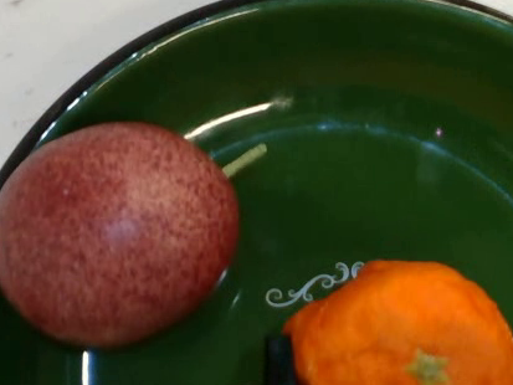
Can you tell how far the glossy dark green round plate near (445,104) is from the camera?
Depth: 25.0 cm.

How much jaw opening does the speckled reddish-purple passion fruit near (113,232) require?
Close to 6.5 cm.

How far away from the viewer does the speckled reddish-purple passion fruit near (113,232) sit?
It's about 18.6 cm away.

